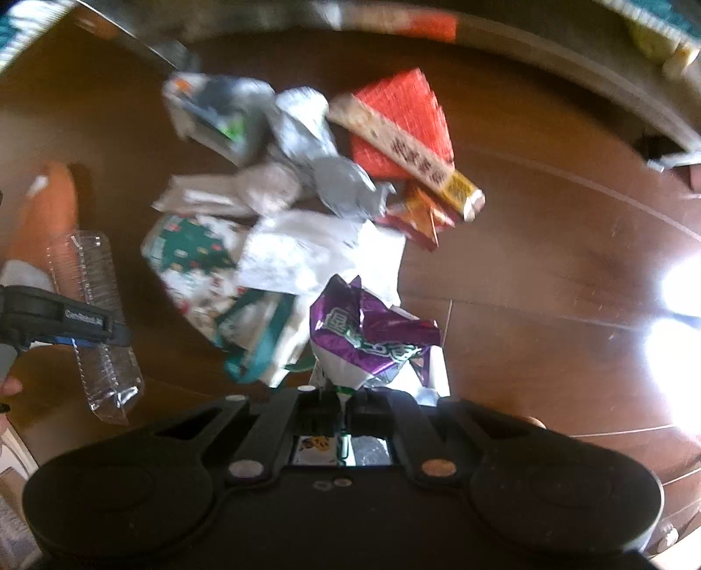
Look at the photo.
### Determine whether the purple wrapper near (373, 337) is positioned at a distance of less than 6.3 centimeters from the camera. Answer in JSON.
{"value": false}

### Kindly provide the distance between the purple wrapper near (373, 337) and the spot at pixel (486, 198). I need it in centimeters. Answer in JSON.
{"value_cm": 22.0}

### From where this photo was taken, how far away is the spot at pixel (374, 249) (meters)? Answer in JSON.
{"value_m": 0.264}

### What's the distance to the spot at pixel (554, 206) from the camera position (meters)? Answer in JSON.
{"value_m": 0.261}

